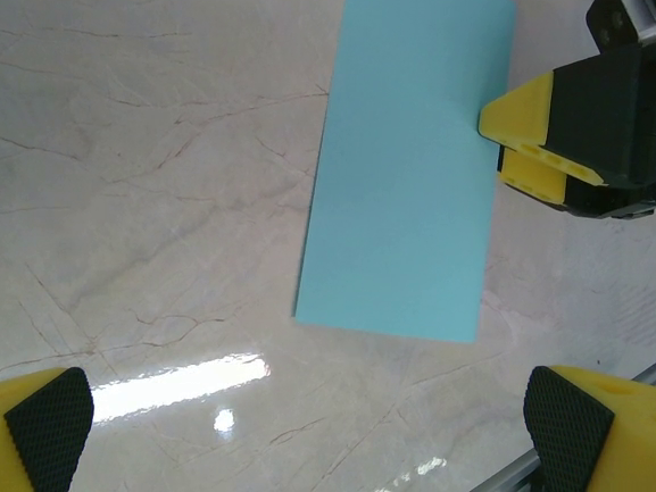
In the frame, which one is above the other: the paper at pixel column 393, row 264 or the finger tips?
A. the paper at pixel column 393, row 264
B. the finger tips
A
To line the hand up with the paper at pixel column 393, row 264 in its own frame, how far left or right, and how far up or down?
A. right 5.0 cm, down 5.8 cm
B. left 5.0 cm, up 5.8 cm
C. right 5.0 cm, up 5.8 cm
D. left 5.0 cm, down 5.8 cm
A
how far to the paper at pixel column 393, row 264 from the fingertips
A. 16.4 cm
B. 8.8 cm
A
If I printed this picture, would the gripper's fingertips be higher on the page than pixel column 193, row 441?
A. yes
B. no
A
